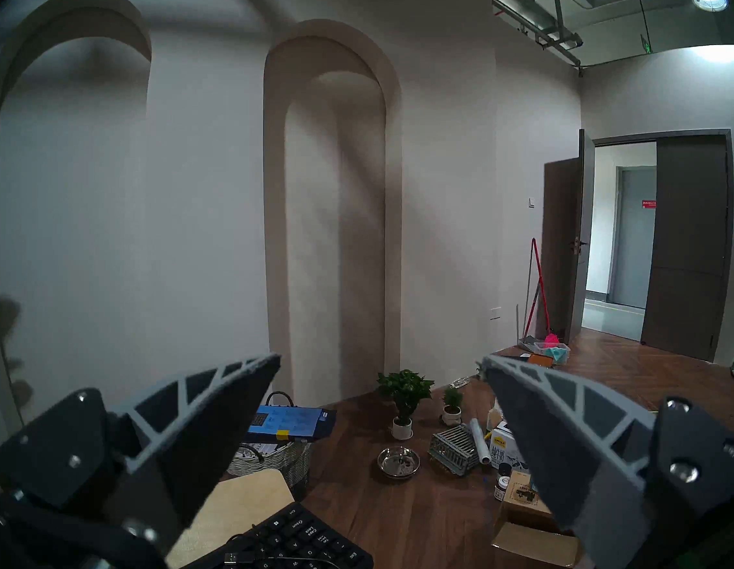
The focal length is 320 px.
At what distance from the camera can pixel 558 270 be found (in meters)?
3.137

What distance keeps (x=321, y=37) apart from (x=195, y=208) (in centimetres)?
120.3

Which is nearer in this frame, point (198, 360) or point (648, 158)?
point (198, 360)

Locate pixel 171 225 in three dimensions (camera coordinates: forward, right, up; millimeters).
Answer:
(1258, -815, 239)

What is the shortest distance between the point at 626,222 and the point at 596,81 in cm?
243.2

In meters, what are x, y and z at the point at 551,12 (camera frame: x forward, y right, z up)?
(3.697, 2.750, 4.057)

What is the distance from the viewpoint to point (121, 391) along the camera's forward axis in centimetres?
139.0

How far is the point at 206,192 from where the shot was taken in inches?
51.34

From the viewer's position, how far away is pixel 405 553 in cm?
97.6

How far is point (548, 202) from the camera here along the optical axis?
114.25 inches

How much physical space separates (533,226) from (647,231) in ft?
9.311

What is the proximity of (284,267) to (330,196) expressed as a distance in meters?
0.483

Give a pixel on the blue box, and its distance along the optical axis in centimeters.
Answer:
(289, 424), 116.9 centimeters

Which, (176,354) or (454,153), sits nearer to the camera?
(176,354)

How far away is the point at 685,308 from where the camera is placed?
7.774 feet

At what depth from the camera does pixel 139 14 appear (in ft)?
3.324

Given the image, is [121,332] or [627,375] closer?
[121,332]

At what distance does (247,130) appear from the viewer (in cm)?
133.9
